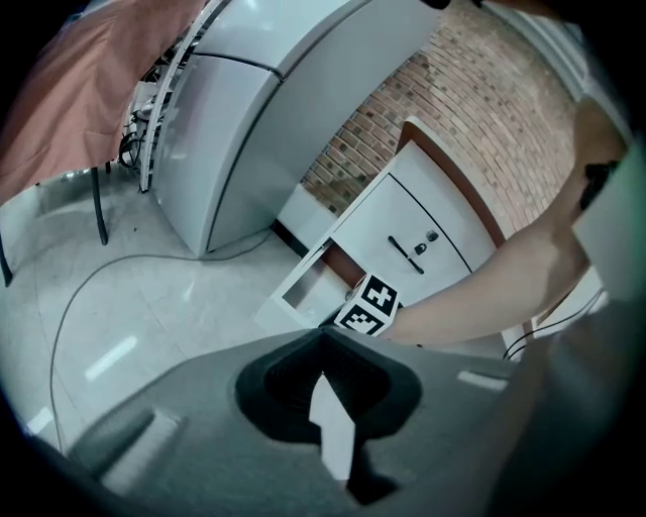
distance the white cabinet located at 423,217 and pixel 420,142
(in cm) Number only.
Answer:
14.4
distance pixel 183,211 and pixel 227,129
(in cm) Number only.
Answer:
35.2
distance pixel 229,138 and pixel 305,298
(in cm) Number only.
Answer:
45.2
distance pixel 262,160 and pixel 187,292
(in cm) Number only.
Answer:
54.0
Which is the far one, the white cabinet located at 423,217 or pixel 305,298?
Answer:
pixel 305,298
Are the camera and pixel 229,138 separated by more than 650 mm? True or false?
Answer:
false
